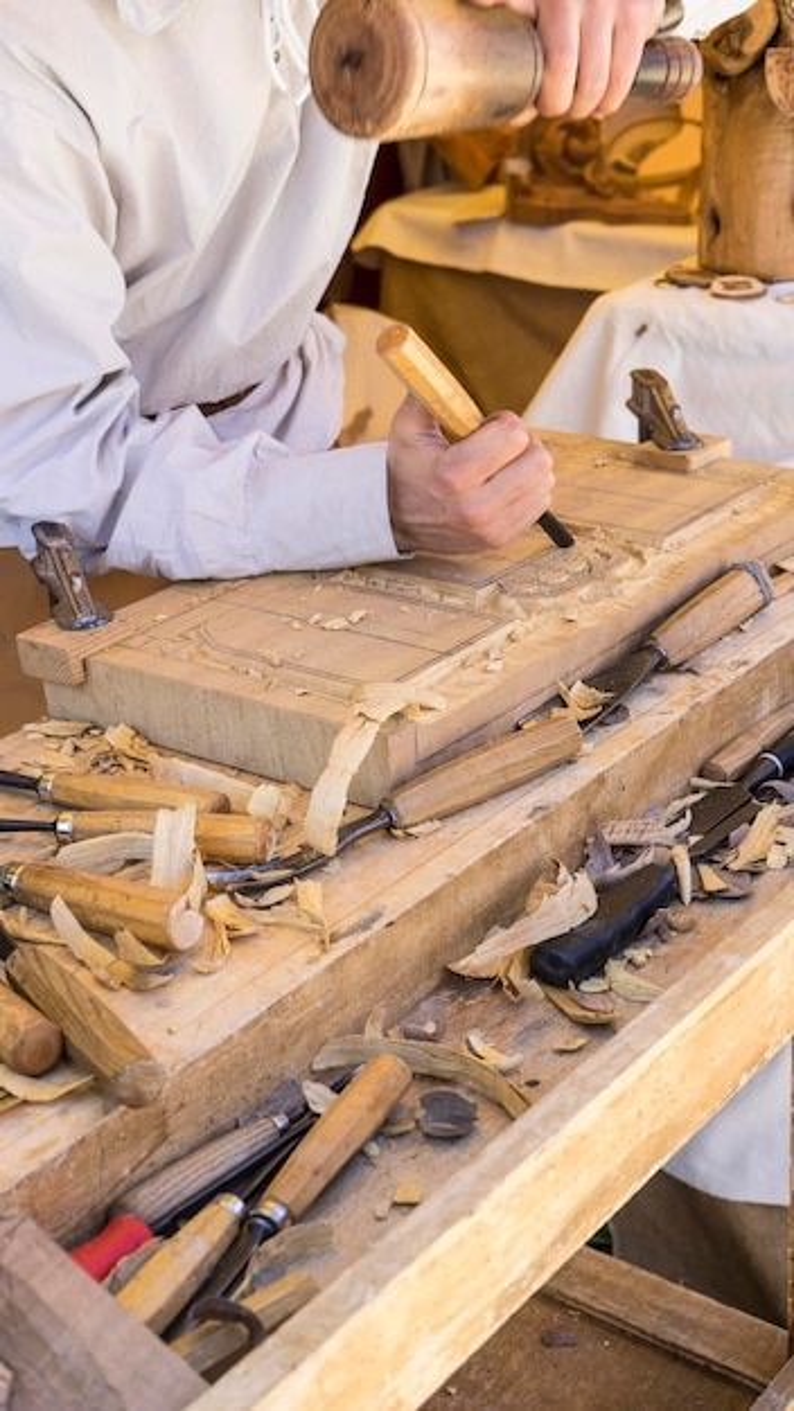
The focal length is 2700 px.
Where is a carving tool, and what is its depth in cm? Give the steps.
Pixel: (431, 799)
Edges: (224, 889), (576, 731)
Apparent span = sqrt((576 - 224)^2 + (889 - 731)^2) = 386 px
Physical span: about 23.5 cm
Distance from the camera = focal length * physical span / apparent span = 2700 * 23.5 / 386 = 164.4 cm
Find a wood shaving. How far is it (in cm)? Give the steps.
Pixel: (429, 1065)
Edges: (325, 1044), (526, 1092)
Apparent span = sqrt((526 - 325)^2 + (1092 - 1044)^2) = 207 px
Physical span: about 11.5 cm
Distance from the camera = focal length * physical span / apparent span = 2700 * 11.5 / 207 = 150.0 cm
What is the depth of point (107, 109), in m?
1.888
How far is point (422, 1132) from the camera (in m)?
1.475
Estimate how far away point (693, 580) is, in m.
1.860
